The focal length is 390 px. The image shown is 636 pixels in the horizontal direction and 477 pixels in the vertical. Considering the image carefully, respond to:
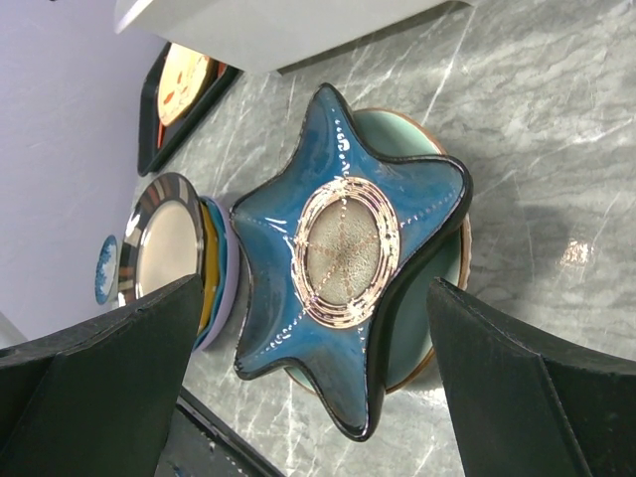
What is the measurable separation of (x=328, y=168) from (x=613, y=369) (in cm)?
23.5

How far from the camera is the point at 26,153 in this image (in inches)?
27.87

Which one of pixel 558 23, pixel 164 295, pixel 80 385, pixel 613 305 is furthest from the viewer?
pixel 558 23

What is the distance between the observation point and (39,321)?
732 millimetres

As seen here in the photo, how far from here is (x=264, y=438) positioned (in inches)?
14.51

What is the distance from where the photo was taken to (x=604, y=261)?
0.645 feet

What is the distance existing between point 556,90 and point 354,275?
16.5cm

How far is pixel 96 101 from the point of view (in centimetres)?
78.0

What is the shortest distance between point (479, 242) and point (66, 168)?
2.606ft

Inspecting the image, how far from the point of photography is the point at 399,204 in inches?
9.31

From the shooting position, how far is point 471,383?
0.102 meters

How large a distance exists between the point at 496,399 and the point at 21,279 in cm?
86.7

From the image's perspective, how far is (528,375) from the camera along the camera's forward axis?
73 mm

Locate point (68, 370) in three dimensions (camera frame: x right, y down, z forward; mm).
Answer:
(-49, 25, 73)

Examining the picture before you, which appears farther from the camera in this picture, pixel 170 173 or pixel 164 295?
pixel 170 173

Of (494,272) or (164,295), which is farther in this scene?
(494,272)

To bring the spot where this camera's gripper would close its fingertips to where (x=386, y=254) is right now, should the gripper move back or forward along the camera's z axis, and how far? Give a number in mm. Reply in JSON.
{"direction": "forward", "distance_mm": 93}

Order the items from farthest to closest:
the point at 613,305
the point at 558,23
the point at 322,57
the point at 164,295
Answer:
the point at 322,57 → the point at 558,23 → the point at 613,305 → the point at 164,295

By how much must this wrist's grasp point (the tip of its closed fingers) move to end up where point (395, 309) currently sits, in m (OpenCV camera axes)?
(0.044, 0.022, 0.068)

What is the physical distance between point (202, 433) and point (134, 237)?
0.266 metres

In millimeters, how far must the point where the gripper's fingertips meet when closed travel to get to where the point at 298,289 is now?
154

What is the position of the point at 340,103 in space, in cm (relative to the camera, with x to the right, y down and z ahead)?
(1.0, -8.6, 25.3)

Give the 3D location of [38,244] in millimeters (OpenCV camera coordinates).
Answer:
(-540, 16, 725)

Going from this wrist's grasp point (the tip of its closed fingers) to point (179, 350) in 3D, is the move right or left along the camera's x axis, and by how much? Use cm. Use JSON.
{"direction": "left", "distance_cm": 4.2}

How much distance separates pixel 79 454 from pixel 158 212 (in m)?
0.458

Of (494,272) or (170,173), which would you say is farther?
(170,173)

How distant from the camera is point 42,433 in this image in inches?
2.66
